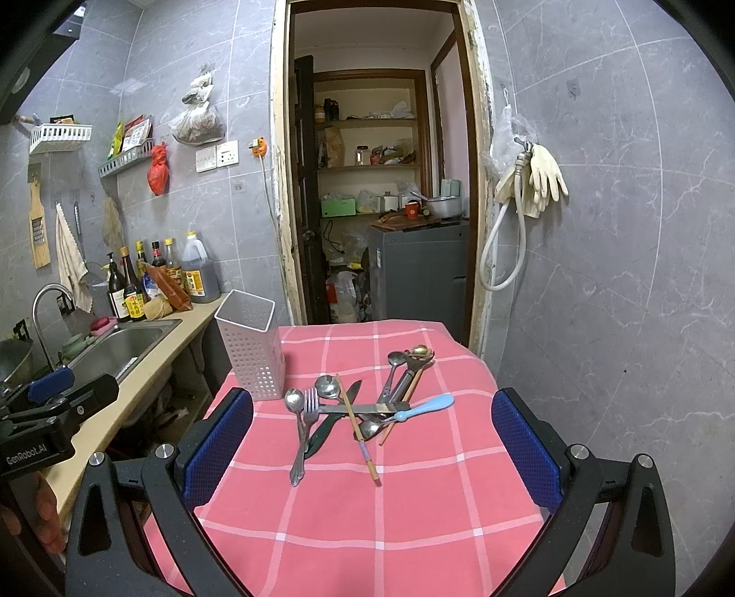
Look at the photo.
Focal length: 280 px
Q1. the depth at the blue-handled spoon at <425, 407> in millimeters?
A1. 382

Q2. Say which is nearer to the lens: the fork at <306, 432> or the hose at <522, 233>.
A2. fork

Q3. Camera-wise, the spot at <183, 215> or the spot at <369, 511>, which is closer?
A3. spot at <369, 511>

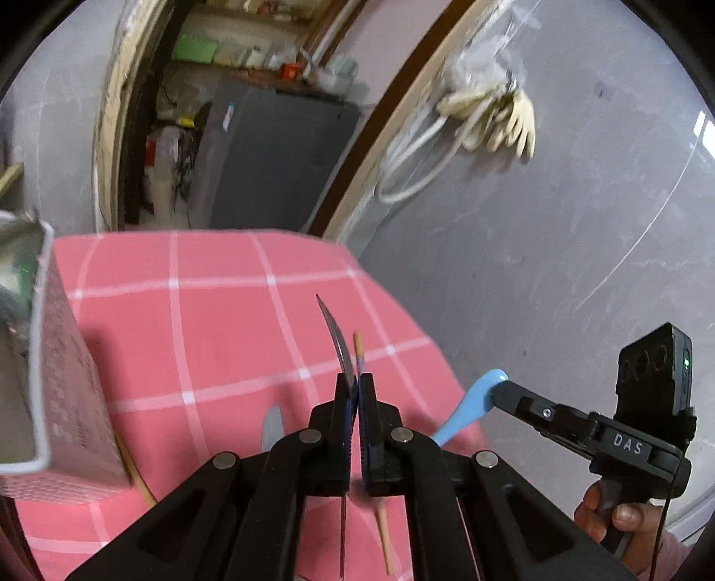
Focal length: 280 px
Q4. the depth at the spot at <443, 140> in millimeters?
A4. 633

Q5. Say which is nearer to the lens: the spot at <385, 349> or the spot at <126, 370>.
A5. spot at <126, 370>

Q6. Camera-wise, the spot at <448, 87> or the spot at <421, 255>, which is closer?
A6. spot at <448, 87>

